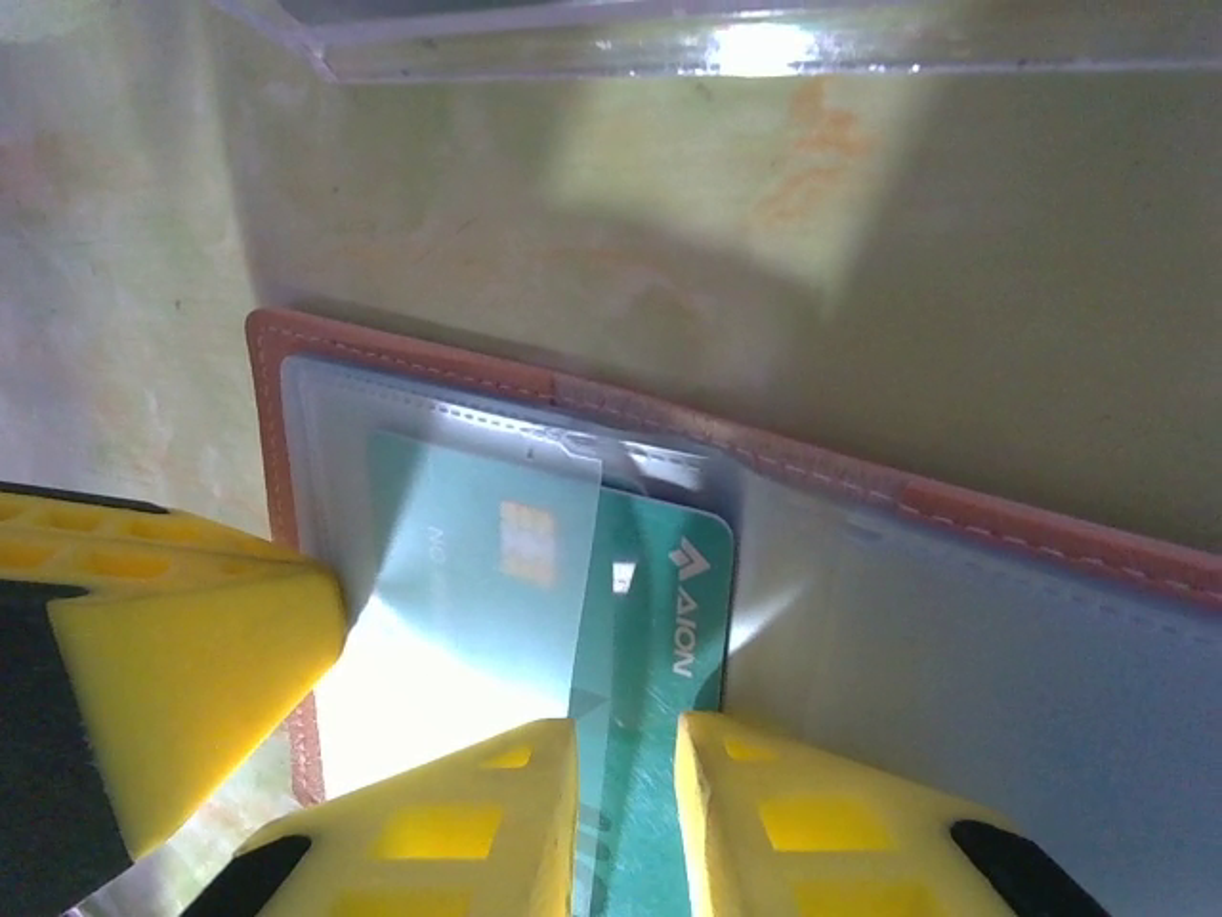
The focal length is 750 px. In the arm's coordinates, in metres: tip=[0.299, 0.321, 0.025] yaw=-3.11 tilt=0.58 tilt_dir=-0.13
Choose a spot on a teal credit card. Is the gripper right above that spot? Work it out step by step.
Teal credit card: pixel (579, 591)
Spot straight below the gripper: (657, 721)
Offset right in the image ≈ -0.011 m
Offset up in the image ≈ 0.016 m
Image right, in the arm's axes = (cos(yaw), sin(yaw)) = (cos(-3.11), sin(-3.11)) = (-1.000, -0.032)
Image up, in the arm's axes = (-sin(yaw), cos(yaw)) = (0.032, -1.000)
Move = offset right × image right + offset up × image up = -0.011 × (-1.000, -0.032) + 0.016 × (0.032, -1.000) = (0.012, -0.016) m
Target = tip + move = (0.299, 0.321) + (0.012, -0.016) = (0.311, 0.305) m
Length of the move = √(0.012² + (-0.016)²) = 0.02000 m
Lined up (within 0.02 m)? 0.02000 ≥ 0.02, so no
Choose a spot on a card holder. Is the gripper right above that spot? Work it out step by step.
Card holder: pixel (1016, 658)
Spot straight below the gripper: (657, 721)
Offset right in the image ≈ 0.040 m
Offset up in the image ≈ 0.022 m
Image right, in the arm's axes = (cos(yaw), sin(yaw)) = (cos(-3.11), sin(-3.11)) = (-1.000, -0.032)
Image up, in the arm's axes = (-sin(yaw), cos(yaw)) = (0.032, -1.000)
Move = offset right × image right + offset up × image up = 0.040 × (-1.000, -0.032) + 0.022 × (0.032, -1.000) = (-0.039, -0.023) m
Target = tip + move = (0.299, 0.321) + (-0.039, -0.023) = (0.260, 0.298) m
Length of the move = √((-0.039)² + (-0.023)²) = 0.045 m
Lined up (within 0.02 m)? 0.045 ≥ 0.02, so no
